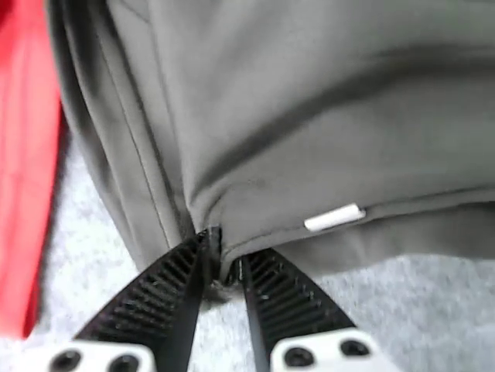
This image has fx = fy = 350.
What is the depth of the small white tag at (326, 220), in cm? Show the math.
Actual size: about 2.3 cm
Edges: (305, 228), (362, 209)
Apparent size = sqrt((362 - 305)^2 + (228 - 209)^2) = 60 px
Distance from the camera = focal length * actual size / apparent size = 350 * 2.3 / 60 = 13.4 cm
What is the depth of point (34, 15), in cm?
12.7
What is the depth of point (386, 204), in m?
0.135
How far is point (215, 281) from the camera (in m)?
0.133
